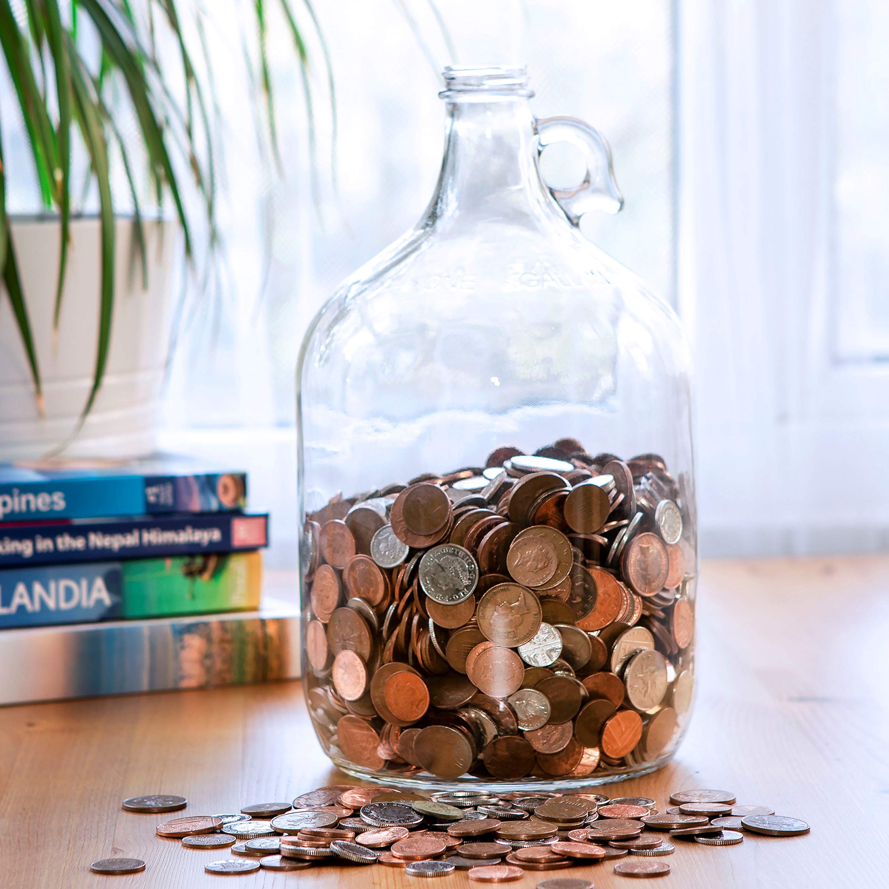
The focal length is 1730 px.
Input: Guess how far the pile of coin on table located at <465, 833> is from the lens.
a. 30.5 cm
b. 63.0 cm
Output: b
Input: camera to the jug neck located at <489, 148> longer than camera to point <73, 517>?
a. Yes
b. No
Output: b
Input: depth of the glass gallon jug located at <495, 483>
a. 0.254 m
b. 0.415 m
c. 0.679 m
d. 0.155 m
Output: c
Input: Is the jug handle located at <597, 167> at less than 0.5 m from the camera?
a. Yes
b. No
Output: b
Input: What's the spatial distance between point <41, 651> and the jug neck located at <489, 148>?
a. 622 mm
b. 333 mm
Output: b
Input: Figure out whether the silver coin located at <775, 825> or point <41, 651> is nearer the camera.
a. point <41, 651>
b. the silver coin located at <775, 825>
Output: b
